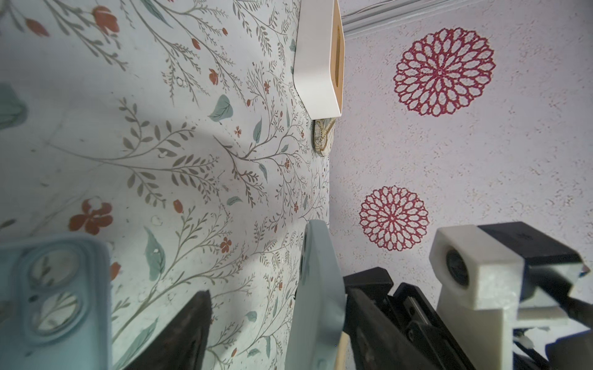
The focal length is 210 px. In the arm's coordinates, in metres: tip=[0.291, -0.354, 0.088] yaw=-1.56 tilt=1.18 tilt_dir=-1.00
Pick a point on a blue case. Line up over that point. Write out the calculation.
Blue case: pixel (54, 270)
Spot straight below the gripper: (154, 273)
Error right in the image ≈ -0.046 m
Error up in the image ≈ 0.015 m
Image right, in the arm's axes = (cos(yaw), sin(yaw)) = (cos(-1.56), sin(-1.56)) = (0.011, -1.000)
Image up, in the arm's axes = (-sin(yaw), cos(yaw)) = (1.000, 0.011)
Move = error right × image right + error up × image up = -0.046 × (0.011, -1.000) + 0.015 × (1.000, 0.011) = (0.014, 0.046) m
Goal = tip + move = (0.291, -0.354) + (0.014, 0.046) = (0.305, -0.308) m
Distance to move = √(0.014² + 0.046²) = 0.048 m
Already lined up (within 0.02 m)? 0.048 ≥ 0.02, so no
